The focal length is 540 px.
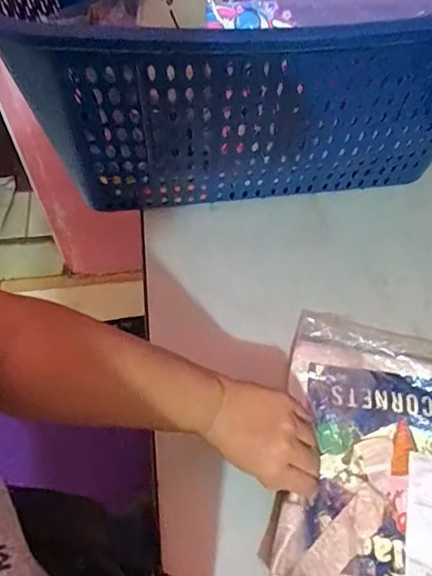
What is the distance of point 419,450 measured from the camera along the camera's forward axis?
1.763ft

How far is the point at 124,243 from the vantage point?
1.378m

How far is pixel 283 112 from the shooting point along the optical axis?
1.696ft

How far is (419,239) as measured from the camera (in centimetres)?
66.2

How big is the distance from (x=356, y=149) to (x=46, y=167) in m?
0.741

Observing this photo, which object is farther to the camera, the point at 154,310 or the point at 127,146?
the point at 154,310

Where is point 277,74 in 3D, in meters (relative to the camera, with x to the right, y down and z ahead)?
(0.055, -0.192, 0.462)

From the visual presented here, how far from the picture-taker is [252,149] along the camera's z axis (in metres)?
0.564

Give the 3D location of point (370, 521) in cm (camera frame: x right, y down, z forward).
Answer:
(14.0, 20.6, 50.5)

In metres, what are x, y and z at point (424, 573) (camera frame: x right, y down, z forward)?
(0.180, 0.241, 0.485)

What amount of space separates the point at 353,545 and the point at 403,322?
0.780 feet

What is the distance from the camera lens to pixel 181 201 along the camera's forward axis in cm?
66.2

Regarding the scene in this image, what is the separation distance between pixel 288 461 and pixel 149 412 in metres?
0.129

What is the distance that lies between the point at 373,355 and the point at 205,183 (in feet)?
0.881

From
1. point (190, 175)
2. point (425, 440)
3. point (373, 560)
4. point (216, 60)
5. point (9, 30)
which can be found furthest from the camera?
point (190, 175)

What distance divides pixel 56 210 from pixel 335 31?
37.05 inches

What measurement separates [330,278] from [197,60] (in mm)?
307

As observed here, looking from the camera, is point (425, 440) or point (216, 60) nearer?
point (216, 60)

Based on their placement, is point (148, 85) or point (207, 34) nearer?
point (207, 34)

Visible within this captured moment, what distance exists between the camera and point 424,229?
2.191 ft

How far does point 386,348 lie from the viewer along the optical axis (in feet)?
1.922

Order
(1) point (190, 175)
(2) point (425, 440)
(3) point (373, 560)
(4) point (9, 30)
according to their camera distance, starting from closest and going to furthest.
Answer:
(4) point (9, 30) → (3) point (373, 560) → (2) point (425, 440) → (1) point (190, 175)

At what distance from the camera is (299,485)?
49.0cm
